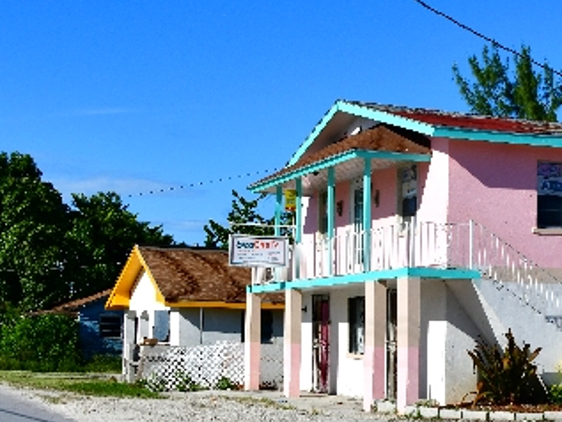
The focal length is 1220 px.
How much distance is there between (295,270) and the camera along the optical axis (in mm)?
26320

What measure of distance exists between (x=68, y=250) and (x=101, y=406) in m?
29.7

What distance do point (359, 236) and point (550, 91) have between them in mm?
25594

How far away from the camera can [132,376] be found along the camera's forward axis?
3211cm

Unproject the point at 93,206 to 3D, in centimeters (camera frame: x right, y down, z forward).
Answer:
(-818, -20, 5494)

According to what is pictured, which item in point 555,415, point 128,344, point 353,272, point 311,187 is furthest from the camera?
point 128,344

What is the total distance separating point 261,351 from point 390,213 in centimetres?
778

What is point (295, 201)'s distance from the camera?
99.2 ft

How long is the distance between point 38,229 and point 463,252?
32.7 metres

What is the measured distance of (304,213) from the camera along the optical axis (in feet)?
95.6

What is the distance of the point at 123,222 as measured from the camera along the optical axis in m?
54.9

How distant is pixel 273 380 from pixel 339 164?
30.9 ft

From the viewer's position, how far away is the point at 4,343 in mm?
45017

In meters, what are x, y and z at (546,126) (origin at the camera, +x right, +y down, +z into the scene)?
(5.33, -1.70, 24.09)

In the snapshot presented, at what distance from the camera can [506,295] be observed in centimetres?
2132

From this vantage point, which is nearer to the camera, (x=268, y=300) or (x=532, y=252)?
(x=532, y=252)

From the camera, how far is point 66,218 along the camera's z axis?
53.6m

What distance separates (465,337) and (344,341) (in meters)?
5.82

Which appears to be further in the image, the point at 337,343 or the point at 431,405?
the point at 337,343

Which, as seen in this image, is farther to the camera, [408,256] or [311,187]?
[311,187]

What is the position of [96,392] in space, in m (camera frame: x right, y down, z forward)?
(-4.14, 4.12, 28.34)

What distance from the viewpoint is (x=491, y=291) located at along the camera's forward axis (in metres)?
21.2

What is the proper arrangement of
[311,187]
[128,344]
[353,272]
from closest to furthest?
[353,272] < [311,187] < [128,344]
